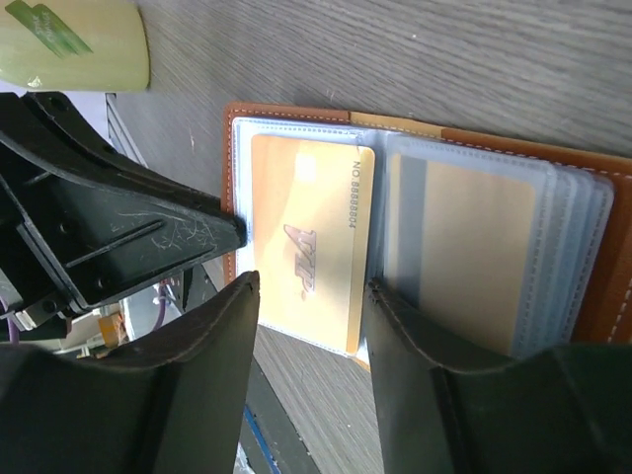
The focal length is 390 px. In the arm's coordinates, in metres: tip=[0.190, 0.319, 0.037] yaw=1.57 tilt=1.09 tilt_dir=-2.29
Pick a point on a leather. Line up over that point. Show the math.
Leather: at (604, 321)
Spot straight below the gripper: (326, 279)
Gap right in the picture: about 0.088 m
Gap up in the picture: about 0.014 m, after correcting for the viewing angle (in raw pixels, the point is below the landing spot)
Picture right, in the arm's axes = (cos(yaw), sin(yaw)) = (cos(1.57), sin(1.57)) = (0.001, 1.000)
Picture up, in the arm's axes = (-sin(yaw), cos(yaw)) = (-1.000, 0.001)
Move = gap right * picture right + gap up * picture up = 0.088 * (0.001, 1.000) + 0.014 * (-1.000, 0.001) = (-0.014, 0.088) m
Target = tip + move = (0.190, 0.319) + (-0.014, 0.088) = (0.176, 0.407) m
Distance to move = sqrt((-0.014)^2 + 0.088^2) = 0.089 m
Lined up already (within 0.02 m)? 0.089 >= 0.02, so no
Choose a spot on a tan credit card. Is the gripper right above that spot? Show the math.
Tan credit card: at (312, 187)
Spot straight below the gripper: (326, 279)
Gap right in the picture: about -0.005 m
Gap up in the picture: about 0.036 m
Picture right, in the arm's axes = (cos(yaw), sin(yaw)) = (cos(1.57), sin(1.57)) = (0.001, 1.000)
Picture up, in the arm's axes = (-sin(yaw), cos(yaw)) = (-1.000, 0.001)
Move = gap right * picture right + gap up * picture up = -0.005 * (0.001, 1.000) + 0.036 * (-1.000, 0.001) = (-0.036, -0.005) m
Target = tip + move = (0.190, 0.319) + (-0.036, -0.005) = (0.154, 0.314) m
Distance to move = sqrt((-0.036)^2 + (-0.005)^2) = 0.036 m
Lined up (within 0.02 m)? 0.036 >= 0.02, so no
